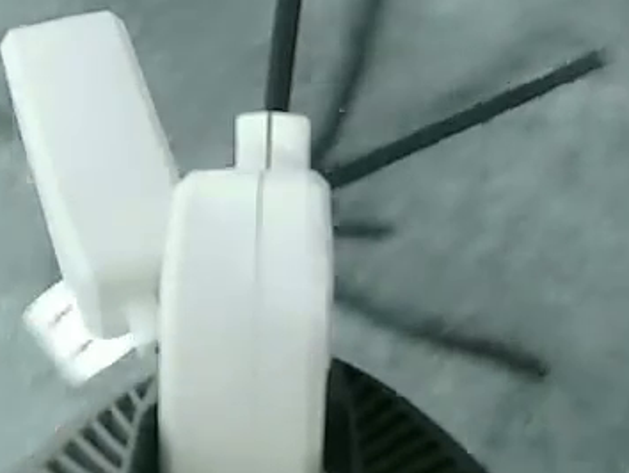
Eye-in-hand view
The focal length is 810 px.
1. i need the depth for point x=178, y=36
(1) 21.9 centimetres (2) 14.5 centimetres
1
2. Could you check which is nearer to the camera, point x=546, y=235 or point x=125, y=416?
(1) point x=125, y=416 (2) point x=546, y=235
1
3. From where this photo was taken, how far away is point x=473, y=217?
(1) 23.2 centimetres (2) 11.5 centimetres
1
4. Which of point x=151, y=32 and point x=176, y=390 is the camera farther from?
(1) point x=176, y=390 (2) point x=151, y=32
2
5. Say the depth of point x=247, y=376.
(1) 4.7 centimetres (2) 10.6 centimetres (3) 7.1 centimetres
2
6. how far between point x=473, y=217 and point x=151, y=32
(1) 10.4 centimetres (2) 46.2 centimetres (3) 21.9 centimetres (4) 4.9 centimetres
1
